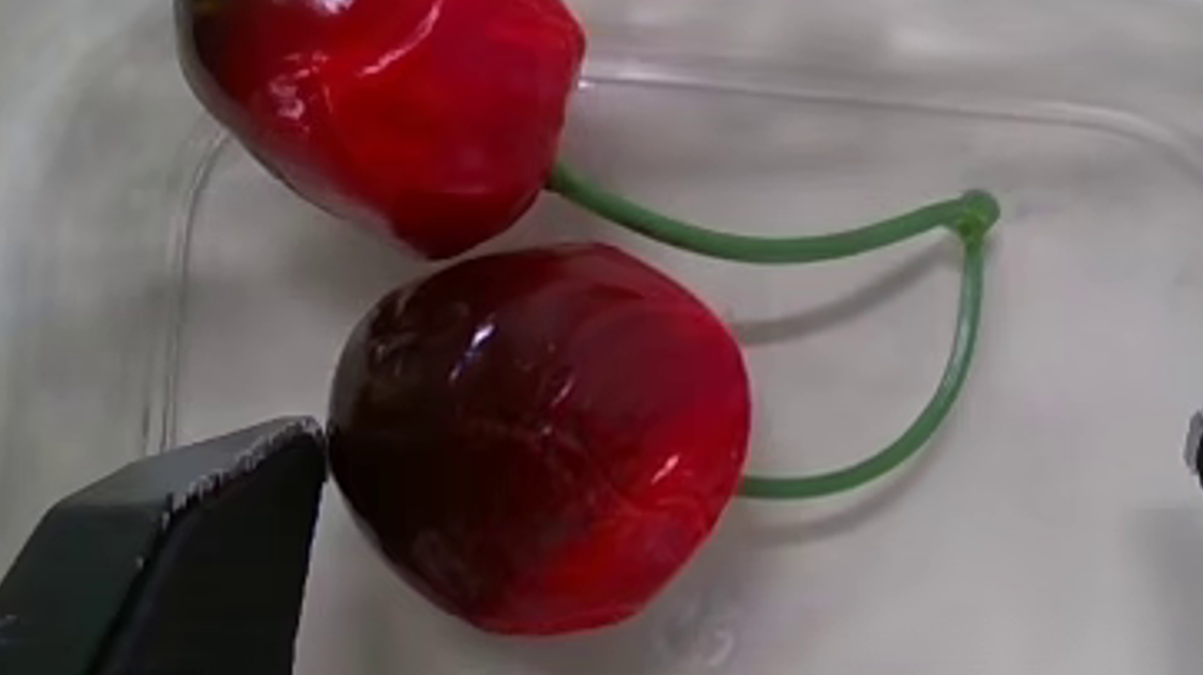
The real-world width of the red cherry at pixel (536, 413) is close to 0.03 m.
